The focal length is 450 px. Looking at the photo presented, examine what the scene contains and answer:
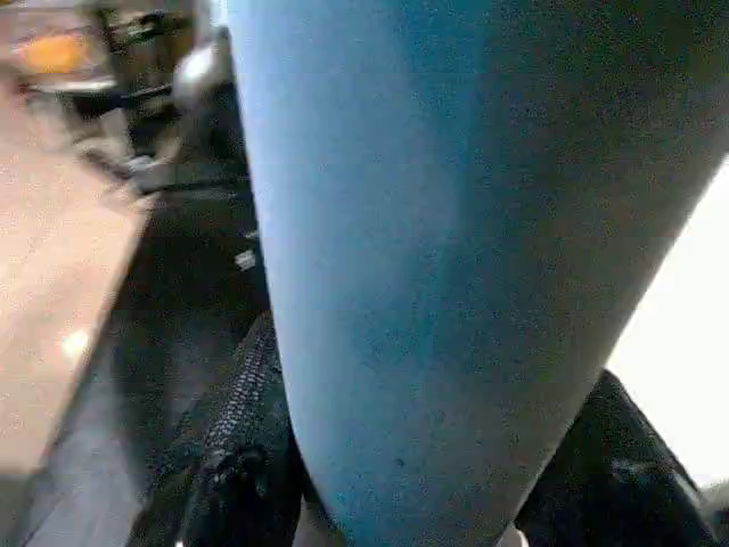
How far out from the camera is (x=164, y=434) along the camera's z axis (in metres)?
0.148

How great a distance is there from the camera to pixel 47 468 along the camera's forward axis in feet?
0.441

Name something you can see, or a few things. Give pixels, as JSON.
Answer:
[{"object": "leg", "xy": [456, 228]}]

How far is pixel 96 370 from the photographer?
6.38 inches

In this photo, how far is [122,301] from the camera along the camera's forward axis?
0.622 feet
